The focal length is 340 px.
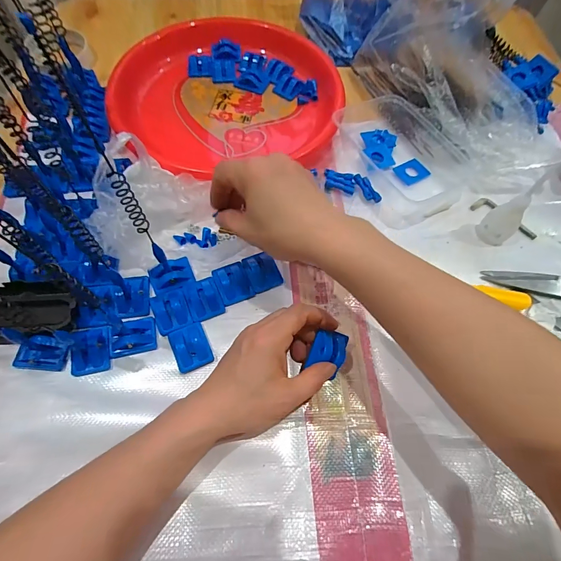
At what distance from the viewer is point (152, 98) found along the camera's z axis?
0.48 metres

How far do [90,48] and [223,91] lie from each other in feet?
0.74

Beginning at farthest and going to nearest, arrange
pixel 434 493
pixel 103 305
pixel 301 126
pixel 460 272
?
1. pixel 301 126
2. pixel 460 272
3. pixel 103 305
4. pixel 434 493

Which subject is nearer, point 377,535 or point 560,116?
point 377,535

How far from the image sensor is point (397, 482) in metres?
0.27

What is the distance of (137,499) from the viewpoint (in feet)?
0.75

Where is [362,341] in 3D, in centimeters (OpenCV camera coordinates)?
(8.4, 6.3, 33.5)

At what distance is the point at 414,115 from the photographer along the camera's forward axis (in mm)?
457

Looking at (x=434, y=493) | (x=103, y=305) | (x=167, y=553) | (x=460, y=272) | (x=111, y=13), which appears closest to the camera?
(x=167, y=553)

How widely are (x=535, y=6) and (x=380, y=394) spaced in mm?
783

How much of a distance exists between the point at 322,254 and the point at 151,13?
624 millimetres

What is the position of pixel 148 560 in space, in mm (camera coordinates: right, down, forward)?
(-101, 216, 243)

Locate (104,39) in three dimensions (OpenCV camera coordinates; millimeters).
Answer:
(-279, -379, 578)

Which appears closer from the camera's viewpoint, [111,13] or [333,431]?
[333,431]

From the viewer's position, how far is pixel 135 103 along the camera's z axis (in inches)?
18.24

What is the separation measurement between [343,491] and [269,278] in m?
0.21

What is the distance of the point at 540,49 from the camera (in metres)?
0.59

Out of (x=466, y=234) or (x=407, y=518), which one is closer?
(x=407, y=518)

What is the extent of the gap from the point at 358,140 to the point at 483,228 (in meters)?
0.20

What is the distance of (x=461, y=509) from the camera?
26.6 centimetres

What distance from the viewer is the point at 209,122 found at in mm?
480

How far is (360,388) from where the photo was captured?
12.36 inches

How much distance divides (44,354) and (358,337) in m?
0.30
